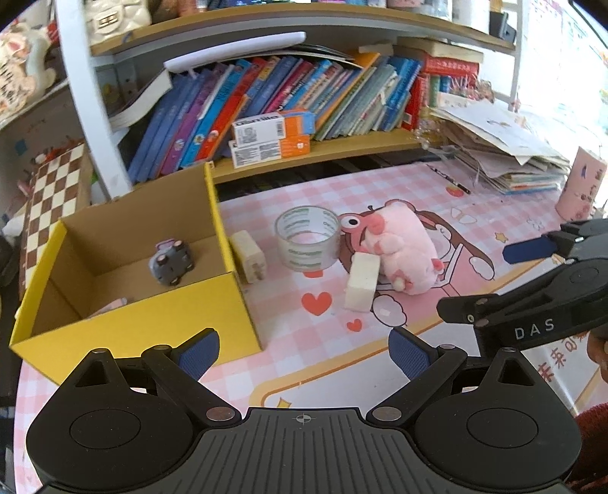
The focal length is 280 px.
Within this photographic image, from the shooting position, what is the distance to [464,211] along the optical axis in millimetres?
431

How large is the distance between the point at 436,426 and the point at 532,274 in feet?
1.340

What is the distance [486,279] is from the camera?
0.322 metres

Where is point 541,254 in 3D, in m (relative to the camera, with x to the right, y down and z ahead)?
(0.196, -0.007, 0.174)

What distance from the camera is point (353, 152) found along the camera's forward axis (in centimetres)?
52.7

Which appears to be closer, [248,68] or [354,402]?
[354,402]

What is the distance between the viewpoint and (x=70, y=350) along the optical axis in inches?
6.88

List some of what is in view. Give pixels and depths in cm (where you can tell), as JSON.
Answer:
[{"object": "chessboard", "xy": [49, 186]}, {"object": "open yellow cardboard box", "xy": [125, 327], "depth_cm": 18.4}, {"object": "small grey toy car", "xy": [171, 262], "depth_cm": 32.8}, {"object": "white charger block", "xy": [249, 257], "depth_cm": 31.6}, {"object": "cream sponge block", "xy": [362, 281], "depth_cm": 28.3}, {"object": "pink plush pig", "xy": [403, 251], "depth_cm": 29.2}]

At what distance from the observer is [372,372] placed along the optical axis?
25.2 centimetres

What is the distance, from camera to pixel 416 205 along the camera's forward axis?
17.54 inches

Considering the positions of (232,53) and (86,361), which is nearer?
(86,361)

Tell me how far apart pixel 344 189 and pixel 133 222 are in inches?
13.79

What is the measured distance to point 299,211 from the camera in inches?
14.90

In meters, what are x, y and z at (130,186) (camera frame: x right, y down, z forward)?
(-0.300, -0.130, 0.408)

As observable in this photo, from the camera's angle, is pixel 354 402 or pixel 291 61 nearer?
pixel 354 402

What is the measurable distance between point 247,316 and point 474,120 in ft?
1.782

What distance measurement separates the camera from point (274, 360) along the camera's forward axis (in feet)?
0.882

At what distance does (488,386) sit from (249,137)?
0.486m
